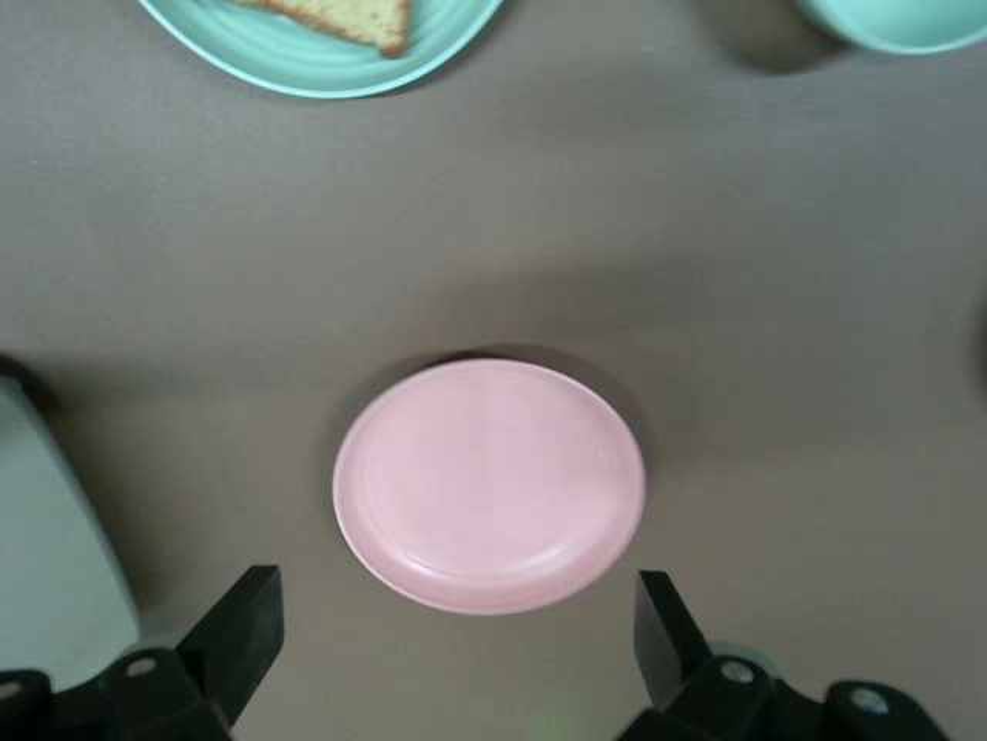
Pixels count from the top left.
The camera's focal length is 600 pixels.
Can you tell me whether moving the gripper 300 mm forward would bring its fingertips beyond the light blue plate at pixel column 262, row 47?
Yep.
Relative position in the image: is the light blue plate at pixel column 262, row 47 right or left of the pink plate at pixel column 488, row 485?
Left.
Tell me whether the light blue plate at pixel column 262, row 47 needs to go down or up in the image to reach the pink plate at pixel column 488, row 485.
Down.
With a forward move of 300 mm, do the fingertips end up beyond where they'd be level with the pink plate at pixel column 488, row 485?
Yep.
